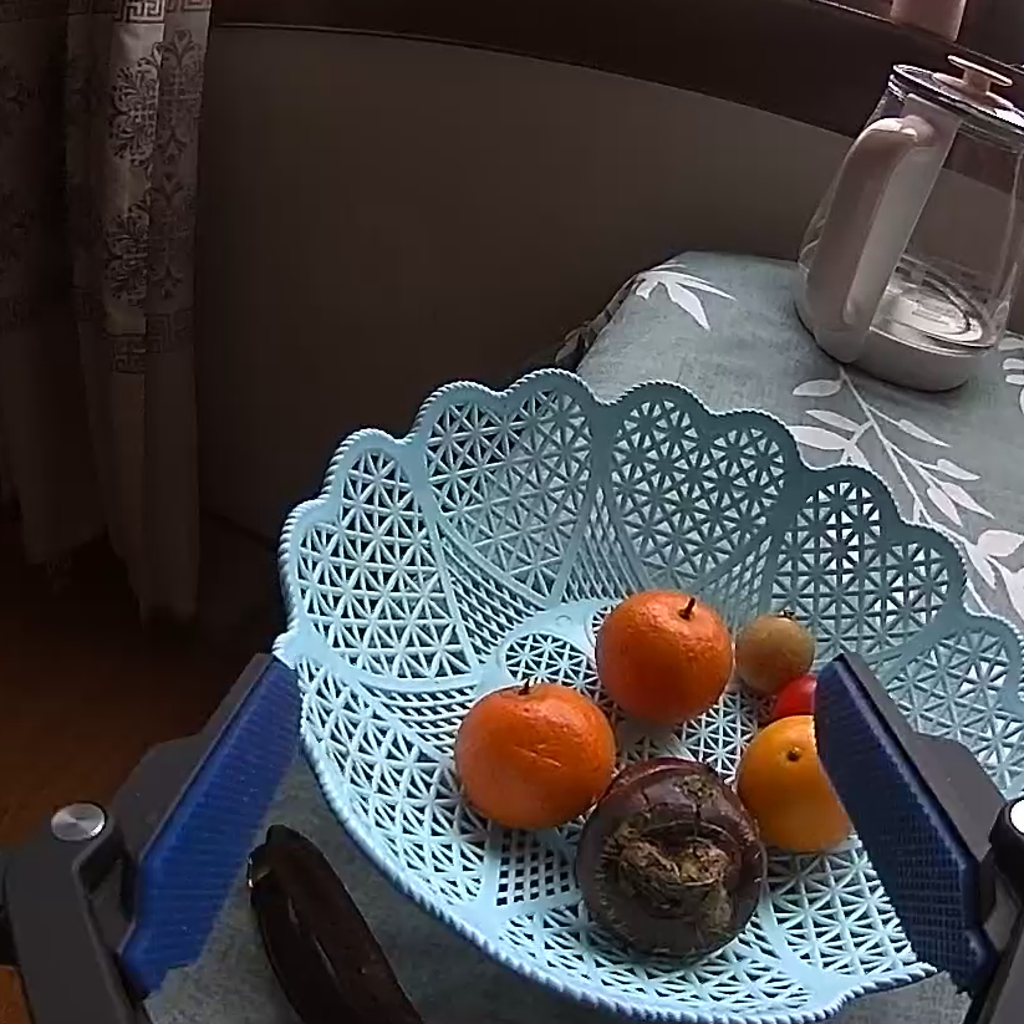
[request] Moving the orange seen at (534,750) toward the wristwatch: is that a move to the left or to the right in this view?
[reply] Left
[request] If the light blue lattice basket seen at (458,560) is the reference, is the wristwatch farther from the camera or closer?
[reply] Closer
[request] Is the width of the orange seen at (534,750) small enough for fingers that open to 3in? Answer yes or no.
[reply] Yes
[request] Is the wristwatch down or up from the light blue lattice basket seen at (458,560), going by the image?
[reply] Down
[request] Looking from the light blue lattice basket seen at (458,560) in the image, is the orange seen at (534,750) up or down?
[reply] Down
